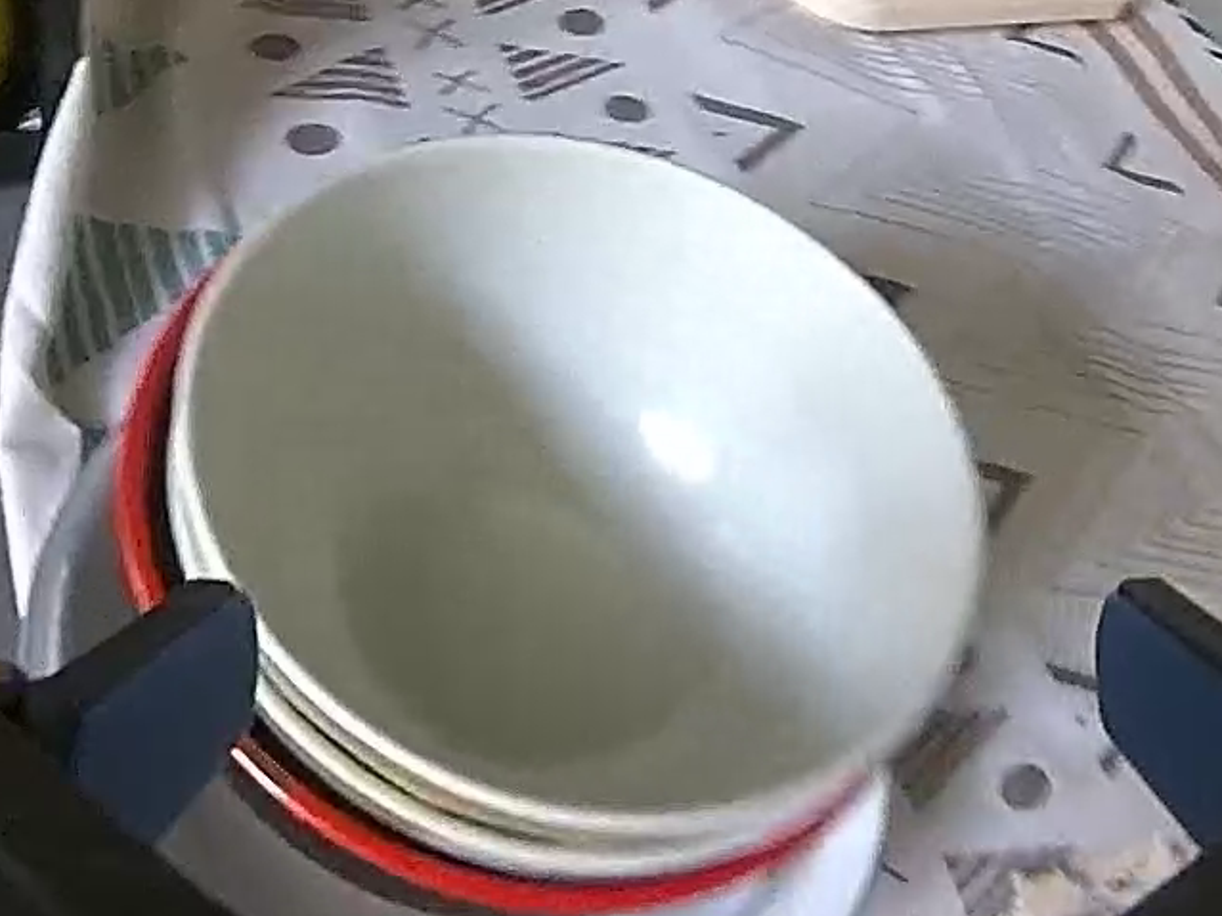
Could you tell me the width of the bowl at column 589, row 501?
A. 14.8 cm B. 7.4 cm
A
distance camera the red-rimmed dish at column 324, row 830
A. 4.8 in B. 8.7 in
B
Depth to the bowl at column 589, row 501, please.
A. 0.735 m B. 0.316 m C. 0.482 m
B
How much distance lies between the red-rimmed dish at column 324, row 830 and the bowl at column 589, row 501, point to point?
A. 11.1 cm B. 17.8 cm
A
